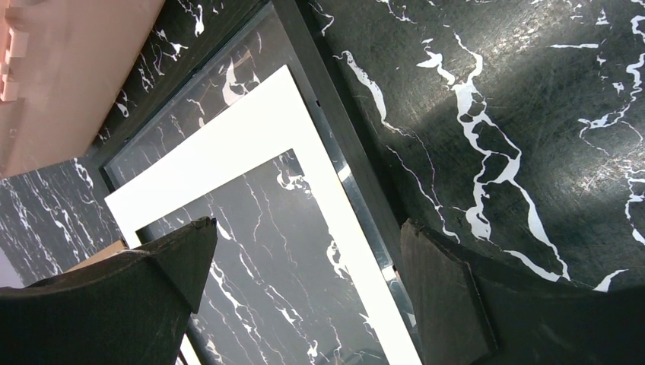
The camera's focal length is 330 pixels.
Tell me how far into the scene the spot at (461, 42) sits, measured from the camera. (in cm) About 16.8 cm
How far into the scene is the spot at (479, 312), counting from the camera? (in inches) About 3.0 in
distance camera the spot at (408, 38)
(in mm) About 180 mm
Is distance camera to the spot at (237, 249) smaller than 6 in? No
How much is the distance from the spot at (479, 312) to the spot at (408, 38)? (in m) About 0.152 m
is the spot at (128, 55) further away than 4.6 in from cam Yes
